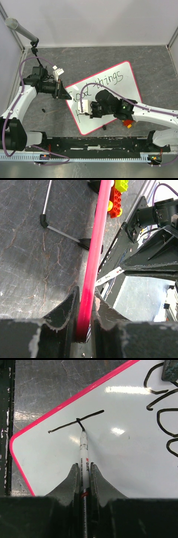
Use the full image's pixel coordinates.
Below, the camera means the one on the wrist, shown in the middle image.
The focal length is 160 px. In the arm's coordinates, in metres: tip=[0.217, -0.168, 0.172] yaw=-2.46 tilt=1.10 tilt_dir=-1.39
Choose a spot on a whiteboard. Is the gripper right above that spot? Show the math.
Whiteboard: at (94, 254)
Going straight down, the gripper lands at: (16, 281)
Offset right in the image ~ -0.022 m (measured parallel to the ground, though from here the point appears right of the landing spot)
Offset up in the image ~ 0.028 m
Image right, in the arm's axes = (cos(yaw), sin(yaw)) = (cos(-2.46), sin(-2.46)) = (-0.777, -0.630)
Image up, in the arm's axes = (-sin(yaw), cos(yaw)) = (0.630, -0.777)
Move = offset right * image right + offset up * image up = -0.022 * (-0.777, -0.630) + 0.028 * (0.630, -0.777) = (0.035, -0.008) m
Goal = tip + move = (0.217, -0.168) + (0.035, -0.008) = (0.252, -0.176) m
Distance to move = sqrt(0.035**2 + (-0.008)**2) = 0.036 m
Lined up (within 0.02 m)? 0.036 >= 0.02, so no
